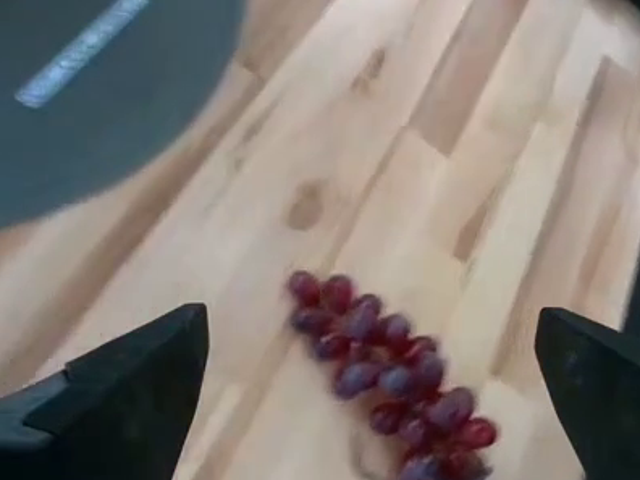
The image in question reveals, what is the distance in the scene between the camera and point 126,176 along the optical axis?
281mm

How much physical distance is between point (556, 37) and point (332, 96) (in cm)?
23.9

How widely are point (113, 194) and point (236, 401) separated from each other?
0.125 m

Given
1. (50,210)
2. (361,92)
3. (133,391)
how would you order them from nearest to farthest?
(133,391) < (50,210) < (361,92)

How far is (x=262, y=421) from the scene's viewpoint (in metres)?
0.273

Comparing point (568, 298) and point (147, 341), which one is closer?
point (147, 341)

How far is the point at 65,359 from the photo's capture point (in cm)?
24.9

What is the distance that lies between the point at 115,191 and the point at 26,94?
66 mm

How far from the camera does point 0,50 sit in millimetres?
274

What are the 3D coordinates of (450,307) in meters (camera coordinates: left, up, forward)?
(-0.083, -0.043, 0.333)

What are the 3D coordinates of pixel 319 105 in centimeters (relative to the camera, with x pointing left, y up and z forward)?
(0.0, 8.7, 33.9)

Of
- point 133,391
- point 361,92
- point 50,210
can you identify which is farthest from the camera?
point 361,92

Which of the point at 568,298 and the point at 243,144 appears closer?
the point at 243,144

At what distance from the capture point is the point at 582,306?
0.374 metres

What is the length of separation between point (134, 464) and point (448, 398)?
0.206m

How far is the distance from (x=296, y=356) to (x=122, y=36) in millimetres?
206

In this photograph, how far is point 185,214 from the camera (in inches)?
11.34

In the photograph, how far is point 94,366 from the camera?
0.252 ft

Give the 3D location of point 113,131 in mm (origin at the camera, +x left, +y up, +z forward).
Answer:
(111, 58, 284)

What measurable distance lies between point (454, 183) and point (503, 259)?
0.063 meters

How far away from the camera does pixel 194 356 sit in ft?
0.321

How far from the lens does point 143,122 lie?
291mm

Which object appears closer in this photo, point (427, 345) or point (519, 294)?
point (427, 345)
